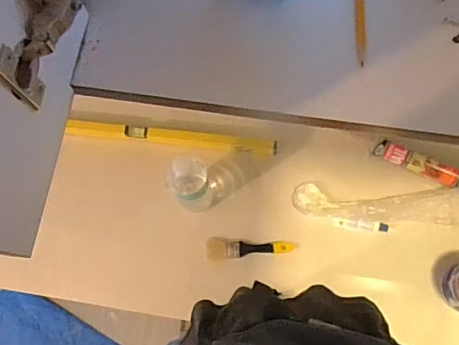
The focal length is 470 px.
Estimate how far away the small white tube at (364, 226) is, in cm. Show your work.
Edges: (332, 222), (389, 228)
Actual size across the line of sight ≈ 11.8 cm
Size in pixels = √((389 - 332)² + (228 - 222)²) = 57 px
Distance from the camera = focal length × actual size / size in pixels = 470 × 11.8 / 57 = 97.3 cm
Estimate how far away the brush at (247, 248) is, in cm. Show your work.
Edges: (205, 248), (295, 248)
Actual size across the line of sight ≈ 18.4 cm
Size in pixels = 295 - 205 = 90 px
Distance from the camera = focal length × actual size / size in pixels = 470 × 18.4 / 90 = 96.1 cm
